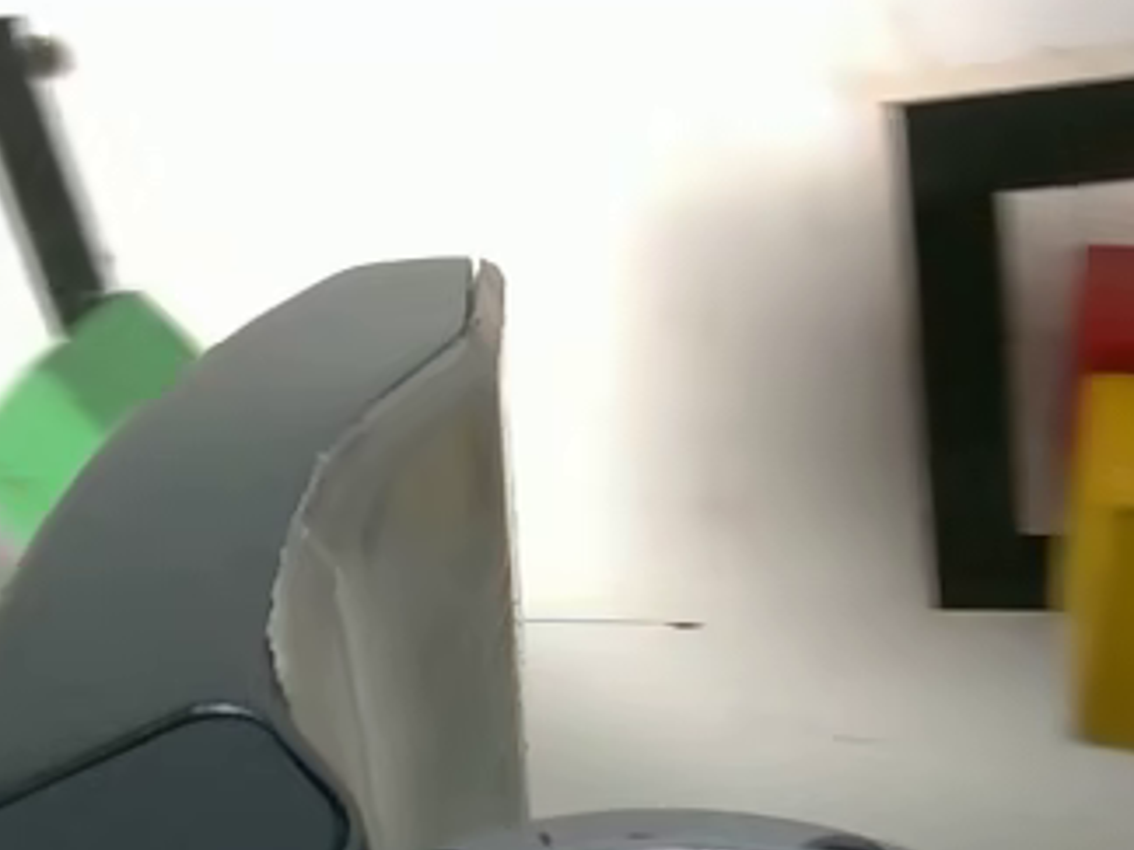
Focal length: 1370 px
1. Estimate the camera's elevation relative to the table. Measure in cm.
24.5
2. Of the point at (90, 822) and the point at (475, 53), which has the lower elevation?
point at (475, 53)
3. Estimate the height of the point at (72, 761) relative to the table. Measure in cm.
19.9
